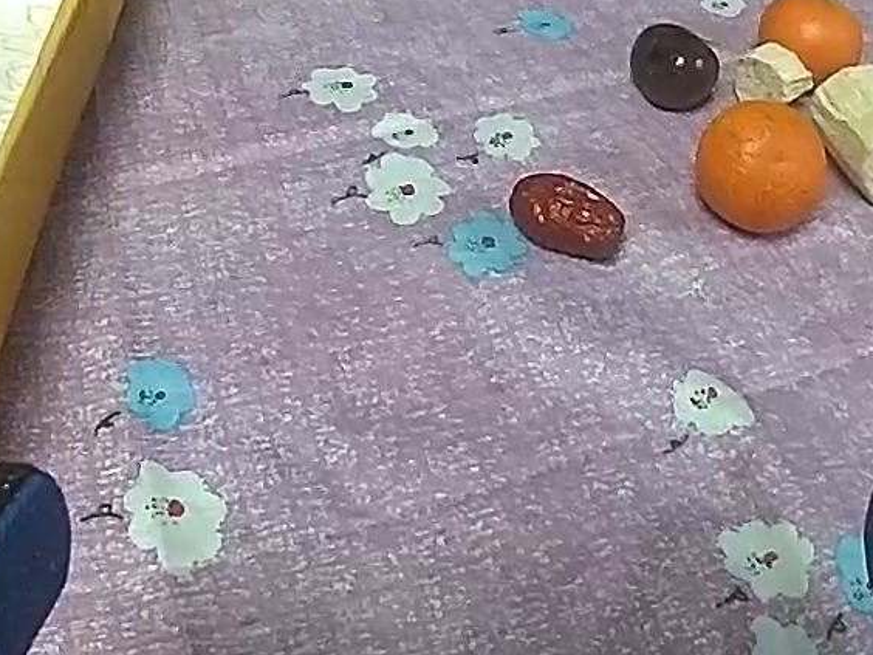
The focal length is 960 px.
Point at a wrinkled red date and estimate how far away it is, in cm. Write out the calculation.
Position in the image: (568, 217)
Opposite edges: (510, 199), (625, 231)
Size in pixels = √((625 - 510)² + (231 - 199)²) = 119 px
Real size ≈ 2.9 cm
Distance from the camera = focal length × real size / size in pixels = 960 × 2.9 / 119 = 23.4 cm
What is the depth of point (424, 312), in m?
0.223
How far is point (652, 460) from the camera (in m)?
0.195
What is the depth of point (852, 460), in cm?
19.4
